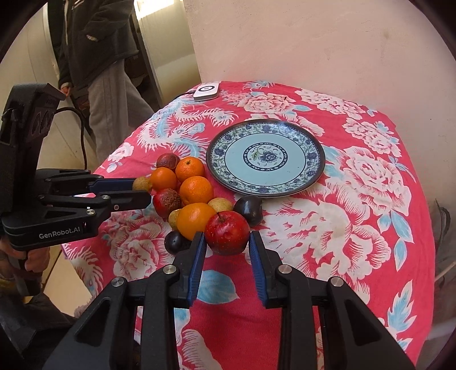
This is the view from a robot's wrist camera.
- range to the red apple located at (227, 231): 10.8 cm
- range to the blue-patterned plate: 21.5 cm
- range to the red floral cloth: 14.1 cm
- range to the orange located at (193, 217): 13.6 cm
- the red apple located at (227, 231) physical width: 3.0 cm
